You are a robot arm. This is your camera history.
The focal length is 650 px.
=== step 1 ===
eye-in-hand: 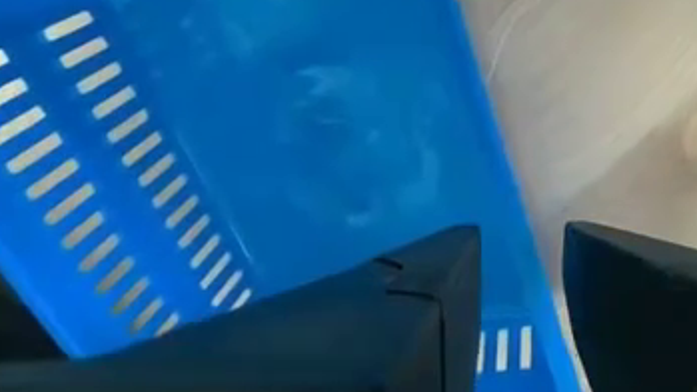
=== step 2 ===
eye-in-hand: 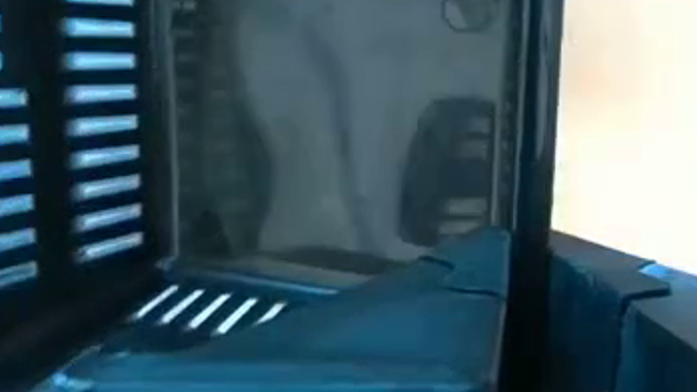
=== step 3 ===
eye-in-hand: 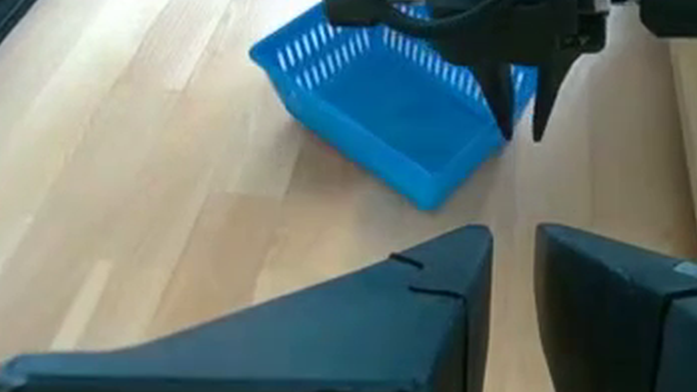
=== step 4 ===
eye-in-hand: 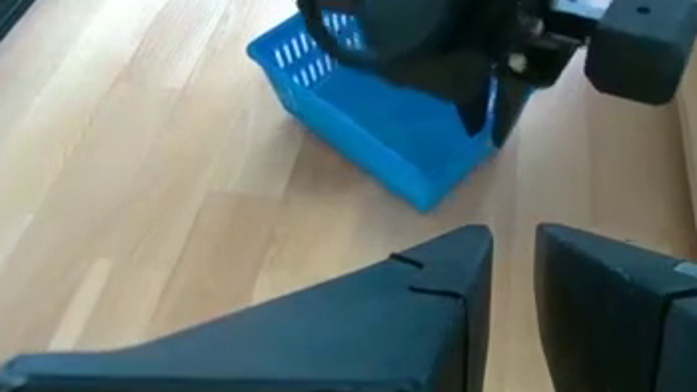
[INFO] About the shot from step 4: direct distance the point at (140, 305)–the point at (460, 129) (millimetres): 227
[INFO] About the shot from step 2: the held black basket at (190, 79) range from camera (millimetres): 227
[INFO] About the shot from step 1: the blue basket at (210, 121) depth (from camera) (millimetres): 186
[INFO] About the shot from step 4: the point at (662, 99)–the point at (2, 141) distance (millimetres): 424
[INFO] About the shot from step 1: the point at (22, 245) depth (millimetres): 156
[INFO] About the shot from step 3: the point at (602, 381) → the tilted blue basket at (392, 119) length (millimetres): 395
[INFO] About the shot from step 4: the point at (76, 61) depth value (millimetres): 526
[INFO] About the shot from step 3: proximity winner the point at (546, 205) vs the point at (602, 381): point at (602, 381)
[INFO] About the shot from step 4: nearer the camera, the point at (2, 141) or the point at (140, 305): point at (140, 305)
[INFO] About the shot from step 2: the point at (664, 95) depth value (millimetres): 181
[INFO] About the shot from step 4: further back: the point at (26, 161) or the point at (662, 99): point at (26, 161)
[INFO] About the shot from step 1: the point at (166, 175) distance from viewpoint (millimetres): 190
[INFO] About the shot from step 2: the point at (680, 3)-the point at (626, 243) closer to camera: point at (680, 3)
